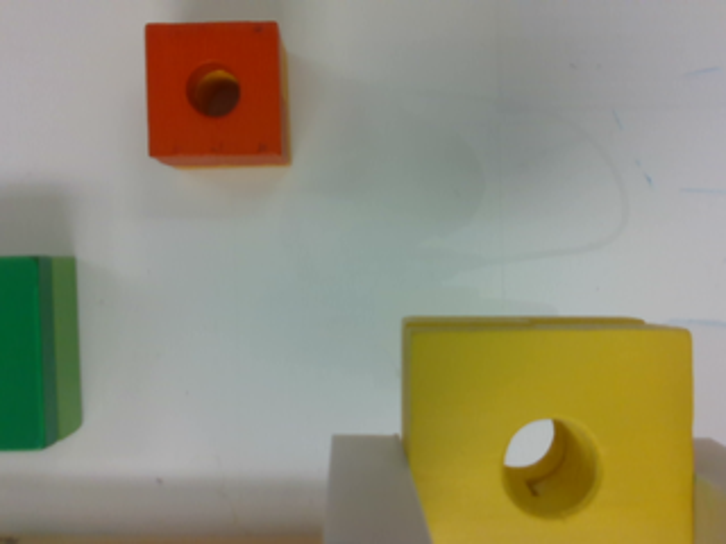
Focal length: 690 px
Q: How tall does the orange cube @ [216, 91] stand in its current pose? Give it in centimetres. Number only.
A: 3.1
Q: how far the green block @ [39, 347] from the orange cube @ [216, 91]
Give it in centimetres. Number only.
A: 9.9
